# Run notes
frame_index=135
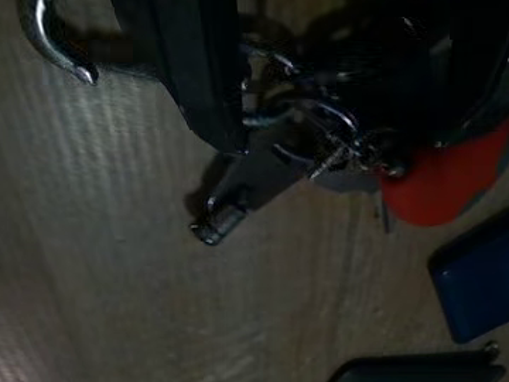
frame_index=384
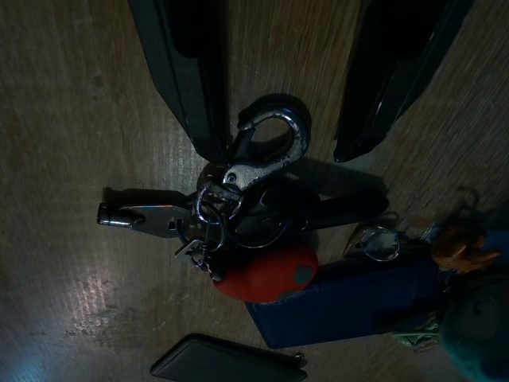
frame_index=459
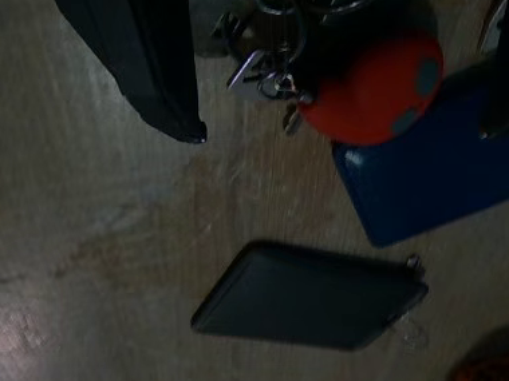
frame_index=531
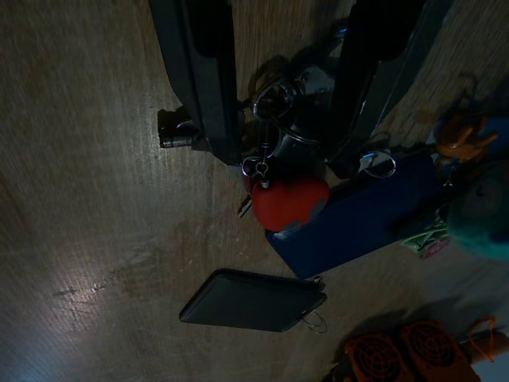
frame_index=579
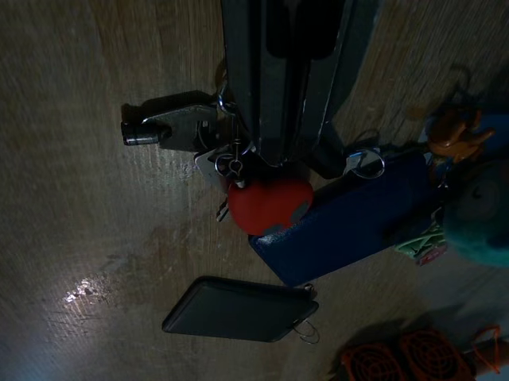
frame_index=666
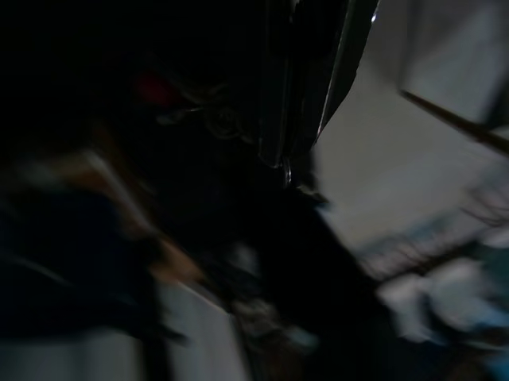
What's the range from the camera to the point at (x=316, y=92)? 7.2 centimetres.
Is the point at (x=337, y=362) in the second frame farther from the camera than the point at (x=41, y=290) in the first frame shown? Yes.
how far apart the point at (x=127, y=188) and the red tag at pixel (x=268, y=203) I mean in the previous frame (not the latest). 6.5 centimetres.
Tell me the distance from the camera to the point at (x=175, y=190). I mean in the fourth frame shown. 15.9 centimetres.
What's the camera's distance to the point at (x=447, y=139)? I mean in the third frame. 19.2 centimetres.
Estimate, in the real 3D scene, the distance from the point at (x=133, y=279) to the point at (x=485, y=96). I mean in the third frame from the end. 22.6 centimetres.
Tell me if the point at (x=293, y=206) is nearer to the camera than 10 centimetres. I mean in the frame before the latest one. No.
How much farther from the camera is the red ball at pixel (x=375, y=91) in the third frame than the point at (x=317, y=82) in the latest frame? 8.5 centimetres.
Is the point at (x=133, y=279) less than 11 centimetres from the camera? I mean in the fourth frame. No.
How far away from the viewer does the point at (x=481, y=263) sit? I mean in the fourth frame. 30.4 centimetres.
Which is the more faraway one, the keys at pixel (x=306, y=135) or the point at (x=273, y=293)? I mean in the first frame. The point at (x=273, y=293).
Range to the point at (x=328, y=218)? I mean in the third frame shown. 22.2 centimetres.
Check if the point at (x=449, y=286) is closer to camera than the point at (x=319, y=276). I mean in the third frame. No.
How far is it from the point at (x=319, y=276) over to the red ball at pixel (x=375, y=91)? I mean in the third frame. 11.0 centimetres.
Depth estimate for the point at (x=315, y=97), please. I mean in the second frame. 10.7 centimetres.
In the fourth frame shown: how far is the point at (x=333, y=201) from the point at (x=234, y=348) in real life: 20.6 centimetres.
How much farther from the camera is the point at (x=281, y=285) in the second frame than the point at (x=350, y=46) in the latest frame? 7.9 centimetres.
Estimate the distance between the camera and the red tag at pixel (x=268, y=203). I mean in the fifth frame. 14.5 centimetres.
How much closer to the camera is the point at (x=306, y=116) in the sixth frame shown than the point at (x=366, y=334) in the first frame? 14.3 centimetres.
